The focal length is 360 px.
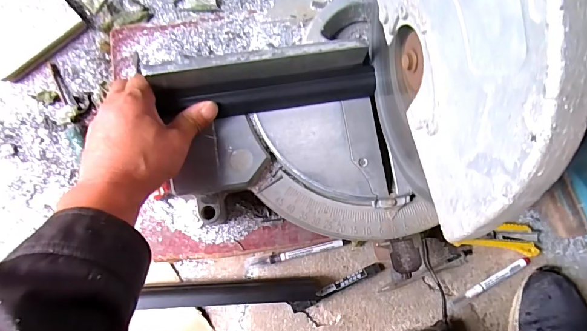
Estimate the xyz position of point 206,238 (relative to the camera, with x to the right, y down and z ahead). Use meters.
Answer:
(-0.109, 0.091, 0.450)

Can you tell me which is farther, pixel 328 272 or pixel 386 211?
pixel 328 272

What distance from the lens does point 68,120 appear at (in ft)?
1.55

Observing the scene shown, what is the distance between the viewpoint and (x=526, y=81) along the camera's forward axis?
0.556ft

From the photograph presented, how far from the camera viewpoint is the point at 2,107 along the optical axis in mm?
475

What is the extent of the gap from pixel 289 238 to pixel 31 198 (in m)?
0.34

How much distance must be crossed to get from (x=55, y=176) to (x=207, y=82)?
0.872 feet

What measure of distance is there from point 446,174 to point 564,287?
0.37m

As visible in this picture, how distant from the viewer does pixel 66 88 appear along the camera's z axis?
1.598 ft

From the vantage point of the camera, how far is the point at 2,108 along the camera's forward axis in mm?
475

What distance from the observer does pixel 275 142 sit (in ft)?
1.31

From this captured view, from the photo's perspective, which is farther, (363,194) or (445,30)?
(363,194)

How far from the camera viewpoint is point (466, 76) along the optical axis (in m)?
0.21

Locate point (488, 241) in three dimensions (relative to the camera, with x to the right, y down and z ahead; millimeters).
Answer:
(275, 107, 507)

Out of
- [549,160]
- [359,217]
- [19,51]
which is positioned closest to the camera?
[549,160]

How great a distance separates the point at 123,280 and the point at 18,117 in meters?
0.37

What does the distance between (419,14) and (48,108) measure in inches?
18.74

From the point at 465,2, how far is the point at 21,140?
1.757 feet

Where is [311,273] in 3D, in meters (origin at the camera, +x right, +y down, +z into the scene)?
(0.024, 0.146, 0.486)

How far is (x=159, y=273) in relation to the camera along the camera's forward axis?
460 millimetres

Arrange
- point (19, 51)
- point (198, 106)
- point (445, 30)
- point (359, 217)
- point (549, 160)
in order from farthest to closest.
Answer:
point (19, 51)
point (359, 217)
point (198, 106)
point (445, 30)
point (549, 160)

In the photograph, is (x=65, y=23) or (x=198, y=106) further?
(x=65, y=23)

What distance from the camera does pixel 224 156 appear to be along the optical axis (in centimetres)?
39.5
